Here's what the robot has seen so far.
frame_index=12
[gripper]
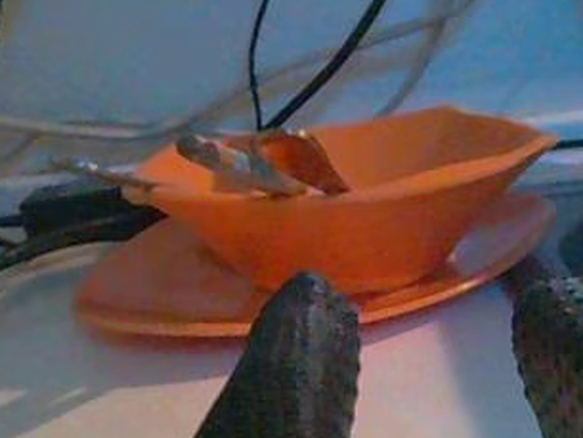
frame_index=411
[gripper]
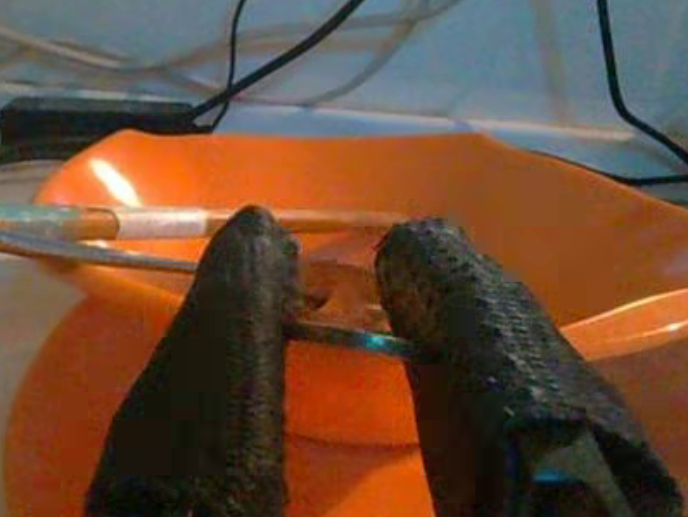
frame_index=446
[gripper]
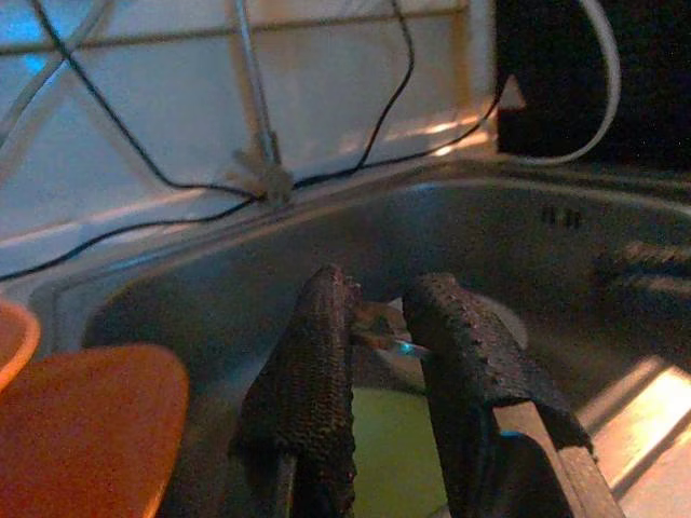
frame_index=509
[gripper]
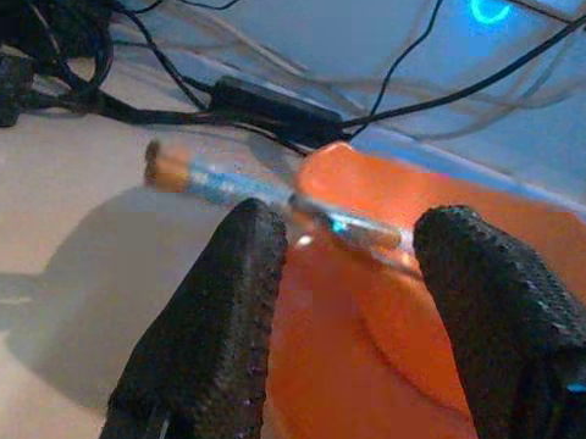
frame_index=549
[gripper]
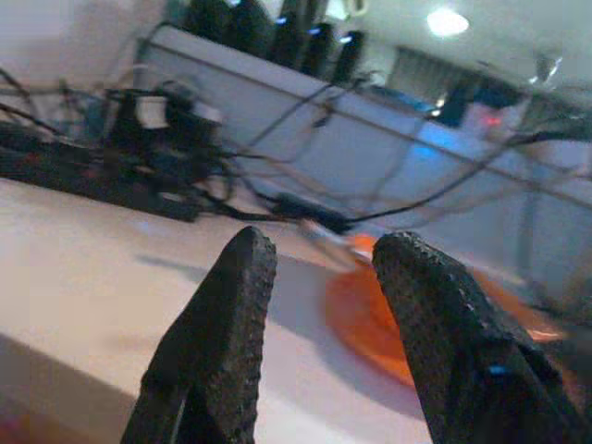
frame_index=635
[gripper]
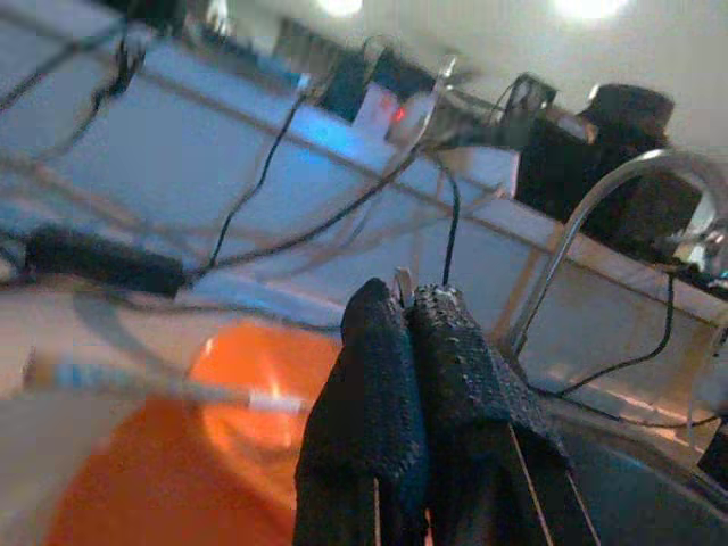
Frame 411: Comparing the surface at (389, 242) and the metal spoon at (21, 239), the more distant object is the metal spoon at (21, 239).
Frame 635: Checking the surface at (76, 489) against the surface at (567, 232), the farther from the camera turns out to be the surface at (567, 232).
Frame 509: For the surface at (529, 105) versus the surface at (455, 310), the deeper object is the surface at (529, 105).
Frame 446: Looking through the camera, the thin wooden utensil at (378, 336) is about 84 mm away.
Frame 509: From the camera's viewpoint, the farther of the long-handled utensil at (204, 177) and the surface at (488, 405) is the long-handled utensil at (204, 177).
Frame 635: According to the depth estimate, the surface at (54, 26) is 394 mm from the camera.
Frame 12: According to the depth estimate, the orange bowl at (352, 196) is 276 mm from the camera.
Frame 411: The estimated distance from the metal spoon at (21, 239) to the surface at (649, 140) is 513 mm.
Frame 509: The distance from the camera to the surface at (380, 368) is 190 mm.
